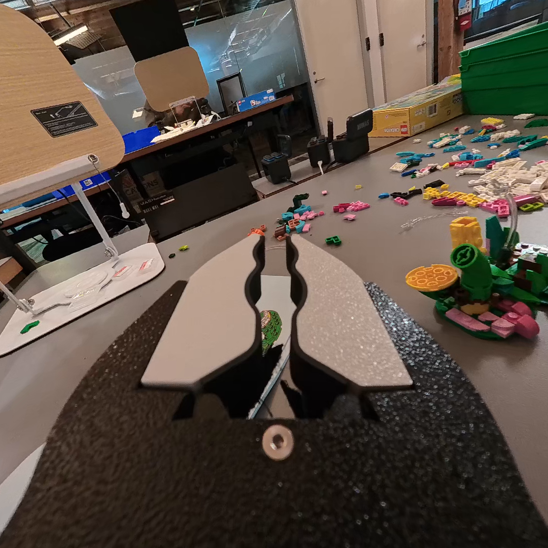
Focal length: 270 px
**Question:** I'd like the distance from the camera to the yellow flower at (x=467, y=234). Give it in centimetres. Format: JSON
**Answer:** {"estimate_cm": 16.7}

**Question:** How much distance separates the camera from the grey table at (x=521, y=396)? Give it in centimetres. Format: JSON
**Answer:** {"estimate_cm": 14.1}

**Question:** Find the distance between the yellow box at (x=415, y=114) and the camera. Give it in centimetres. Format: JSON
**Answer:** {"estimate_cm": 56.7}

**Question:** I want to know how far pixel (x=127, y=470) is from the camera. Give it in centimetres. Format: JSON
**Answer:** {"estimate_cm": 4.8}

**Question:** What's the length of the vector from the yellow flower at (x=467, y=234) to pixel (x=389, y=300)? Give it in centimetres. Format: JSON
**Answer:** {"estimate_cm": 12.0}

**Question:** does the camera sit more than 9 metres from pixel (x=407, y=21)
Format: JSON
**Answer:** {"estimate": false}

